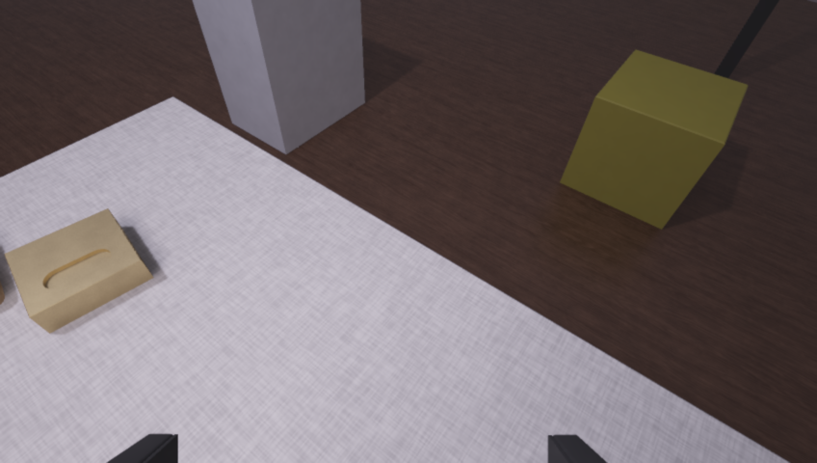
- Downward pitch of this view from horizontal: 49 deg
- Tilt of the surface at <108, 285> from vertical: 0 deg
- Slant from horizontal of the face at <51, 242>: 0 deg
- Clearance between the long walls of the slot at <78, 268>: 0.7 inches
